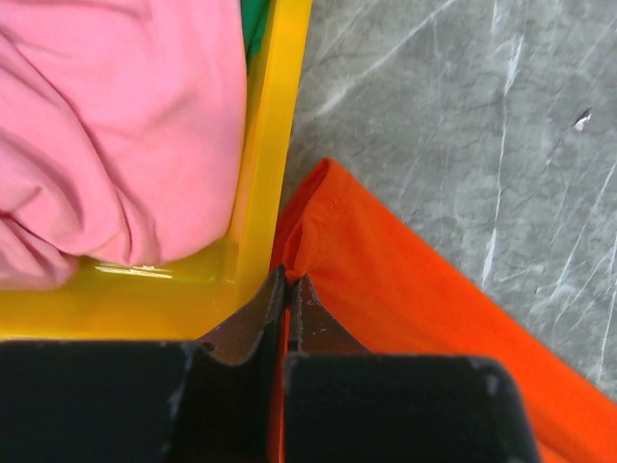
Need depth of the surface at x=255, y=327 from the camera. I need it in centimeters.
8.9 centimeters.
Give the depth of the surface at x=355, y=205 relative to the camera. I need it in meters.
0.202 meters.
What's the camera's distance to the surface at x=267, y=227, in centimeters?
13.7 centimeters.
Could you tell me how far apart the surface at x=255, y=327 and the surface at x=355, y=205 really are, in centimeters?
12.5 centimeters.
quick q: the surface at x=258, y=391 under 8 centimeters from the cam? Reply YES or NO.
YES.
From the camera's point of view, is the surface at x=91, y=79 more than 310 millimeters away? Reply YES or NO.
NO.
